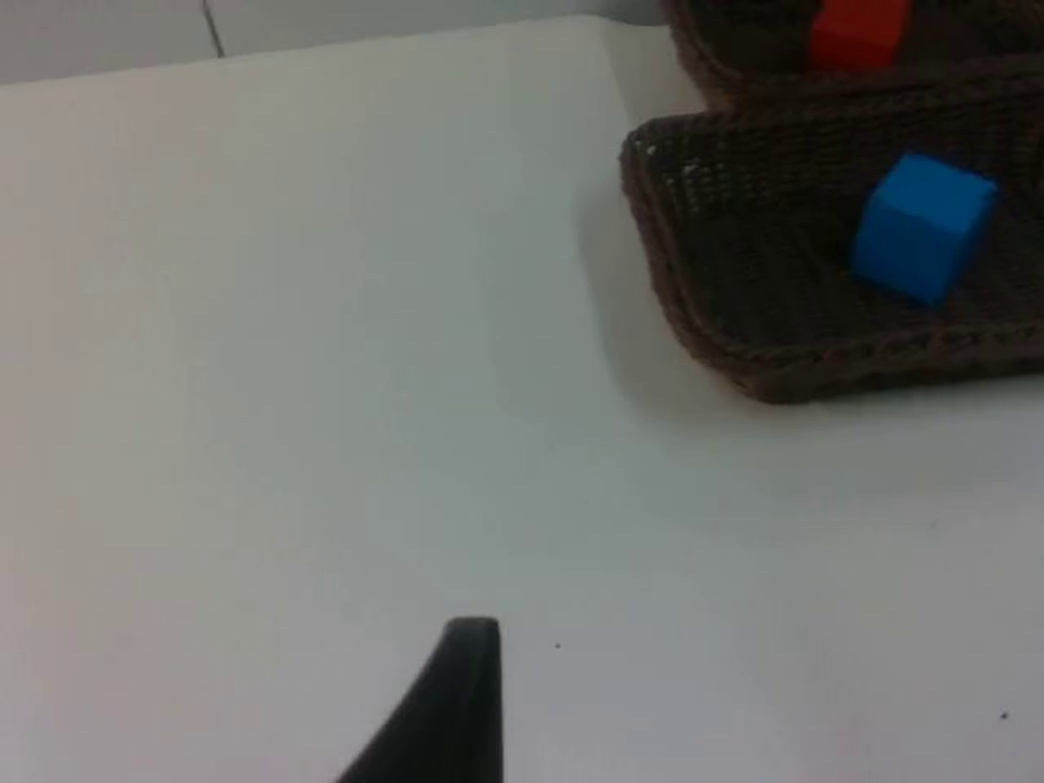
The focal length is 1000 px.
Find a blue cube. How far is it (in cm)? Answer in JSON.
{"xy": [922, 225], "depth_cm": 50.0}
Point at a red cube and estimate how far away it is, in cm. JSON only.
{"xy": [860, 30], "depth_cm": 60.1}
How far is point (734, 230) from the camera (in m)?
0.572
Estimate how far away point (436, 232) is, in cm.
60.0
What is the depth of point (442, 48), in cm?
72.7
